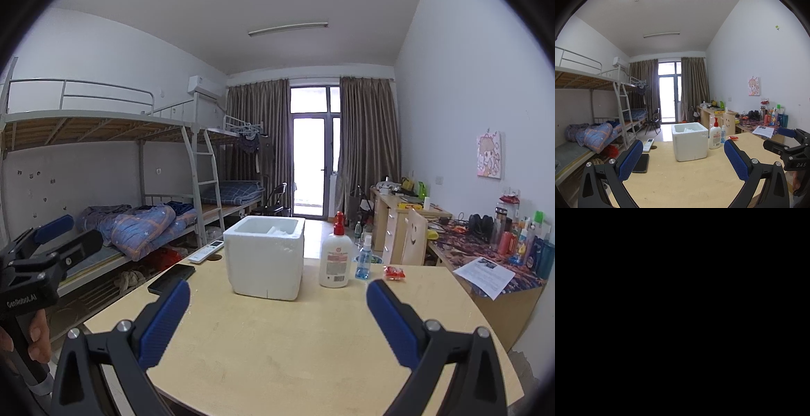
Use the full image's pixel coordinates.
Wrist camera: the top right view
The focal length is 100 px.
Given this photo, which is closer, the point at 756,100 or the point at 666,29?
the point at 756,100

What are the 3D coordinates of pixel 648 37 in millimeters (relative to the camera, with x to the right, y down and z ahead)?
(-1097, -2327, 2313)

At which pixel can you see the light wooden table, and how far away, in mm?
[682, 179], 333 mm

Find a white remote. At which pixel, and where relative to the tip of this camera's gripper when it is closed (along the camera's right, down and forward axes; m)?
[648,142], offset (-0.246, 0.186, 0.516)

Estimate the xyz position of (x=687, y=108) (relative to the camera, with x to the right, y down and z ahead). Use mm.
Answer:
(141, -100, 3784)

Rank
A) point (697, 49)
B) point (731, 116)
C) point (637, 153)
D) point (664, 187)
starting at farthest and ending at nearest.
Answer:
point (697, 49) → point (731, 116) → point (664, 187) → point (637, 153)

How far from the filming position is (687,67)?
368.3cm

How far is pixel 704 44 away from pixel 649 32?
2.077 metres

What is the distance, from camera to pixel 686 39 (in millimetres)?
2749

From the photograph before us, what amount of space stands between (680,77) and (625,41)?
262.6 centimetres

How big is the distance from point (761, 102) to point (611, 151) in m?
2.567

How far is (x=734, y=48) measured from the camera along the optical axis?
63.79 inches

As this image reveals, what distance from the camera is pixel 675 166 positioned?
0.426m

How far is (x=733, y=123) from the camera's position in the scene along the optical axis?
3.556 ft

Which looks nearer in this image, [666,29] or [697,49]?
[666,29]

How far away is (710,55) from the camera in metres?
3.126

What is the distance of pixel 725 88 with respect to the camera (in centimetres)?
241.2

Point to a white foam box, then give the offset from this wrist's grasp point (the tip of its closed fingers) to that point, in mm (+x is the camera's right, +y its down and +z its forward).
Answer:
[689,141], offset (30, 108, 319)

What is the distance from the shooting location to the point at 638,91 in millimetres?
2759

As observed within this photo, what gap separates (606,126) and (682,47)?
371.1cm

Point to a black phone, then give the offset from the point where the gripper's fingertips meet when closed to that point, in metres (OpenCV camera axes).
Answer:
(641,163), offset (-0.212, 0.225, 0.281)
